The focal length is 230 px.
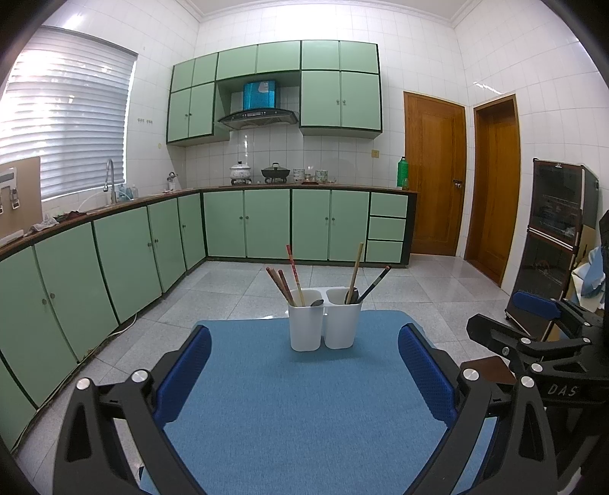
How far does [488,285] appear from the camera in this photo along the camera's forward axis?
5.697 feet

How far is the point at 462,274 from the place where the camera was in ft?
6.535

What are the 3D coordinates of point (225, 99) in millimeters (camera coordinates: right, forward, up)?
(-852, 2011, 1729)

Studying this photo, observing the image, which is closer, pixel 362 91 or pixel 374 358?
pixel 374 358

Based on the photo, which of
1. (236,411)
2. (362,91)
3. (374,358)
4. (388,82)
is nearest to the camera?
(236,411)

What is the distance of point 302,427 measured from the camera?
286 millimetres

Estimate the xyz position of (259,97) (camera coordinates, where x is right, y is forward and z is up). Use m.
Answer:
(-0.451, 1.906, 1.608)

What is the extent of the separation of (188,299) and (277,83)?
223.8 centimetres

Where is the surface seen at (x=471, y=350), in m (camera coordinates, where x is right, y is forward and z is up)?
(0.957, 0.998, -0.528)

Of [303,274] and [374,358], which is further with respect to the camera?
[303,274]

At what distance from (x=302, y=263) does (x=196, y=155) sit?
1796 millimetres

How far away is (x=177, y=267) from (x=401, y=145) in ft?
8.183

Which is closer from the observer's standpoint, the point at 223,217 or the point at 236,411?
the point at 236,411

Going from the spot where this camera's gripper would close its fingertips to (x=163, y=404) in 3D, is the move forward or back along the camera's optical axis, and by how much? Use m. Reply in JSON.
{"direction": "back", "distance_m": 0.070}

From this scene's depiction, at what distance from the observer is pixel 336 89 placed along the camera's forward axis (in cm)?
169.1

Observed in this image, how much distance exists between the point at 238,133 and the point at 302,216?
126.2 centimetres

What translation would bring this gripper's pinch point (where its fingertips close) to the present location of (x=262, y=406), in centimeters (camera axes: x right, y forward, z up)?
(-6.8, 19.1, -20.7)

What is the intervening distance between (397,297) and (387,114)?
6.251 ft

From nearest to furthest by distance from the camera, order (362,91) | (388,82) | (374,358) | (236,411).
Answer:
1. (236,411)
2. (374,358)
3. (362,91)
4. (388,82)

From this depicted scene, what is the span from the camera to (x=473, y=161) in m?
1.979

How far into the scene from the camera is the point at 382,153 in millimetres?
2220

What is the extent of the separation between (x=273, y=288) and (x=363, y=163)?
1587mm

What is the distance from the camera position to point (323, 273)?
2033 millimetres

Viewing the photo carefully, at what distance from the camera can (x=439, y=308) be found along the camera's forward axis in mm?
1450

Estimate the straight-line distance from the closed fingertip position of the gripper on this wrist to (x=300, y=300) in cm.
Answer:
34.4

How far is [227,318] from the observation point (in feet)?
4.489

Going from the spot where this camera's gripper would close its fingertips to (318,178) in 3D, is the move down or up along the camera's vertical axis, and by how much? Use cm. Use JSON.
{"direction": "up", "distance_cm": 76.3}
